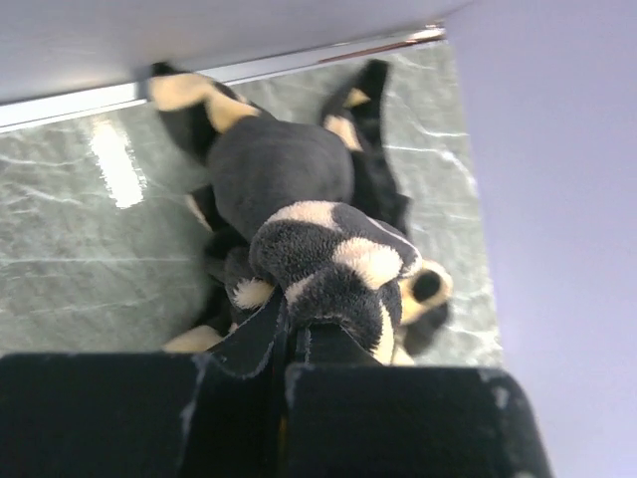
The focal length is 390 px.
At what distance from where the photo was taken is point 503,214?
519 mm

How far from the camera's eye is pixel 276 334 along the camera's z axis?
91 mm

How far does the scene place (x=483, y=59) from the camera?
462 mm

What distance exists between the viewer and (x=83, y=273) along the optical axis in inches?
11.53

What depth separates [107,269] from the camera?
0.302 meters

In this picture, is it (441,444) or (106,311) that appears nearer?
(441,444)

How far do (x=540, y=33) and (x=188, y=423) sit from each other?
504 mm

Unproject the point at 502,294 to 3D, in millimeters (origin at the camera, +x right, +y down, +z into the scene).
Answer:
(272, 77, 569)

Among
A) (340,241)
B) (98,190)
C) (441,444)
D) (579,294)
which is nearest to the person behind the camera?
(441,444)

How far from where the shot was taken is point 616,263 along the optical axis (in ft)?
1.404

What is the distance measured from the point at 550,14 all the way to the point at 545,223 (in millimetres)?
230

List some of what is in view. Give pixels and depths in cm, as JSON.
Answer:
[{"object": "fuzzy fabric", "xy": [318, 249], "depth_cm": 11.5}]

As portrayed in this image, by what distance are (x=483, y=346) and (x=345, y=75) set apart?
1.400 ft

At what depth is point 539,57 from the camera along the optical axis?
0.414 meters

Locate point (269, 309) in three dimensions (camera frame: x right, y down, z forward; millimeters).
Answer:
(-13, 19, 109)

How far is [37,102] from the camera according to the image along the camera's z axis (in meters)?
0.269

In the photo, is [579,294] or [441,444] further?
[579,294]

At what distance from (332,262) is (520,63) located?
0.441 meters
